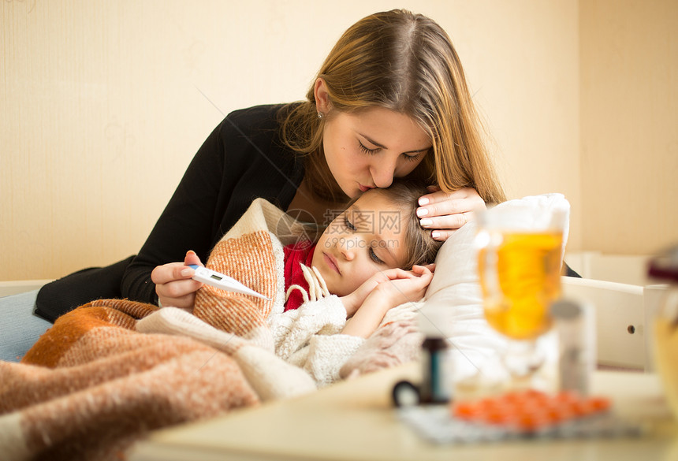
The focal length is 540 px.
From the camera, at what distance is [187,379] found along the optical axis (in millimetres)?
469

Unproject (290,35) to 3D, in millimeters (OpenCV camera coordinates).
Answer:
(-165, -666, 1855)

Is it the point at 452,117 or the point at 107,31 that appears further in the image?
the point at 107,31

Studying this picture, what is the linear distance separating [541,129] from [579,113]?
0.23 m

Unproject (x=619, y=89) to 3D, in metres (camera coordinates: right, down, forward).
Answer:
(1.18, -0.59, 2.29)

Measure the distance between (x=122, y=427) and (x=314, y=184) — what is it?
35.6 inches

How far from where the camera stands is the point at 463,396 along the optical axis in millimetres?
423

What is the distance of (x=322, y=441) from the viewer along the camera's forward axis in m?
0.33

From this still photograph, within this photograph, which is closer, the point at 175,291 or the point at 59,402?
the point at 59,402

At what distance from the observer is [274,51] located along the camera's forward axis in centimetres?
183

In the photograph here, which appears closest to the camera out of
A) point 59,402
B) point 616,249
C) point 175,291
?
point 59,402

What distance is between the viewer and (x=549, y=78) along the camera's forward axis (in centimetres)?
244

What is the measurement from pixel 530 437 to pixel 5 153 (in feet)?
5.14

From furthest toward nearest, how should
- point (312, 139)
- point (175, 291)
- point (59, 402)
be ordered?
point (312, 139) > point (175, 291) > point (59, 402)

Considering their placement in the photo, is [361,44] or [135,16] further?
[135,16]

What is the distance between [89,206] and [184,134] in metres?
0.36

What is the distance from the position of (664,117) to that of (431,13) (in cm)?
99

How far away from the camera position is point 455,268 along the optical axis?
92cm

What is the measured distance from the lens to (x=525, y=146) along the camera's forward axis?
7.86 ft

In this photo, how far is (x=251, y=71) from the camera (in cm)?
180

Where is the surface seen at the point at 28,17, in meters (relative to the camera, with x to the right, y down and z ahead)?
(-0.83, -0.57, 1.47)

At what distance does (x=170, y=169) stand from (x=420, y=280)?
103 cm

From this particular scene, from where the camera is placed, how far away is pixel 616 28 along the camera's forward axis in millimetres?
2307
